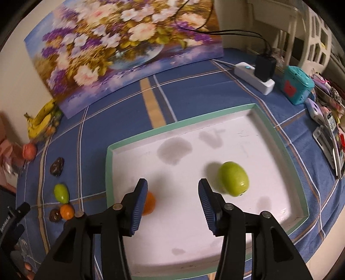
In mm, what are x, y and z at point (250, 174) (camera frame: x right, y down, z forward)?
(120, 41, 176)

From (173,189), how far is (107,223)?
5.43 inches

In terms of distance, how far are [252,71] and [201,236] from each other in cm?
37.6

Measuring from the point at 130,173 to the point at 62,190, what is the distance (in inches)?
6.76

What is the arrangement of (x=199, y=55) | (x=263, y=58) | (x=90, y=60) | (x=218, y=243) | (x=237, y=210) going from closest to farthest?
1. (x=237, y=210)
2. (x=218, y=243)
3. (x=263, y=58)
4. (x=90, y=60)
5. (x=199, y=55)

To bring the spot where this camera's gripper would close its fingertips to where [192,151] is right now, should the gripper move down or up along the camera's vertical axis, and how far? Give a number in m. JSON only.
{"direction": "up", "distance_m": 0.032}

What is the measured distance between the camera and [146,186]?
4.28 inches

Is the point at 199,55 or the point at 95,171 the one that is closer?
the point at 95,171

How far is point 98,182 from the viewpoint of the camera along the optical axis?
8.62 inches

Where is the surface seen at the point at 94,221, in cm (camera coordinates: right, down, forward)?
(-4.9, 4.6, 6.3)

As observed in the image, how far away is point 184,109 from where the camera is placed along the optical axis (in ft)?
0.834

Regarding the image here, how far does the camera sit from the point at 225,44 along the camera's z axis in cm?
38.0

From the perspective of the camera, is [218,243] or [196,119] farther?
[196,119]

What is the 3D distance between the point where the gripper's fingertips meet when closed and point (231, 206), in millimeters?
67

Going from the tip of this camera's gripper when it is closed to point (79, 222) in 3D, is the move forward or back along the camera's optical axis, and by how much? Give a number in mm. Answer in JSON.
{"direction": "back", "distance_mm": 74}

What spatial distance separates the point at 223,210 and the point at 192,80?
1.012 feet

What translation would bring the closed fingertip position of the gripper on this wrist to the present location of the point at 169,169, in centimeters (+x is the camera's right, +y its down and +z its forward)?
(-0.4, -0.3, 7.6)

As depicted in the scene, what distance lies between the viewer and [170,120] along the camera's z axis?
246 millimetres

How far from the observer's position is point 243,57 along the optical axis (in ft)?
1.119

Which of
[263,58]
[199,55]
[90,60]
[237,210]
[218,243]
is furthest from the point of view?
[199,55]

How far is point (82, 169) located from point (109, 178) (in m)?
0.106

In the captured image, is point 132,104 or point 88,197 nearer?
point 88,197

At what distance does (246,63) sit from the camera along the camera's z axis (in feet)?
0.880

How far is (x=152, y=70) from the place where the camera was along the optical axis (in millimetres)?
333

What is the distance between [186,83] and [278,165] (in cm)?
27.0

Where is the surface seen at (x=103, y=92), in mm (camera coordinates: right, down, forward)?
(-209, -169, 336)

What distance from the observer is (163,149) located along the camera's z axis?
0.734 feet
